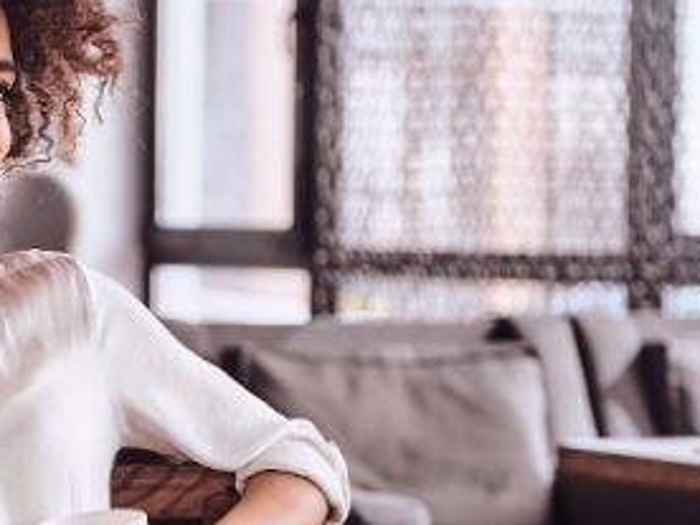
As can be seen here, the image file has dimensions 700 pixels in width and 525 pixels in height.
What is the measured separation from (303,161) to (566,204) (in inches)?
39.0

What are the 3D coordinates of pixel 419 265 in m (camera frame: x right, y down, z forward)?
(0.18, 0.01, 6.36)

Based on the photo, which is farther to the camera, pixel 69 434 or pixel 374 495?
pixel 374 495

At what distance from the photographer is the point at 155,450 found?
1.97 m

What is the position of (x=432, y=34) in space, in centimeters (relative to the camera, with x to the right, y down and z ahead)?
(21, -59, 635)

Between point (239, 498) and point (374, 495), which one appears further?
point (374, 495)

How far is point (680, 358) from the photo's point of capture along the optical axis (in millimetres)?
4696

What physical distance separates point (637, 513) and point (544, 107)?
1.83m

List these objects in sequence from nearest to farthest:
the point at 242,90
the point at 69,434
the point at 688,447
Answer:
1. the point at 69,434
2. the point at 688,447
3. the point at 242,90

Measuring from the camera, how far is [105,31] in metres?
2.02

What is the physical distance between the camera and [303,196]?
6.76 m

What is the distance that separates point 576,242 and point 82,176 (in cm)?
197

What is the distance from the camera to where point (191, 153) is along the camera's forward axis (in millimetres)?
7465

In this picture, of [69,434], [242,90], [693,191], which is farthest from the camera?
[242,90]

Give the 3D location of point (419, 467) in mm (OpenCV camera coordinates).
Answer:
(124, 366, 4366)

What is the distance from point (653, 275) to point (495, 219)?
0.52 metres

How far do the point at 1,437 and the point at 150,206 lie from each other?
18.8 feet

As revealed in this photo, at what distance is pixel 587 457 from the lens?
384 centimetres

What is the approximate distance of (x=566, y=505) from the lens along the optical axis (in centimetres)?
450

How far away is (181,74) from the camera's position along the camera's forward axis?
7.42 m

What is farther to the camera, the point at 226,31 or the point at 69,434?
the point at 226,31

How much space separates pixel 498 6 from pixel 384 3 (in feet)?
1.27

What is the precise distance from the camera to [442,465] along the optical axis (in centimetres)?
439
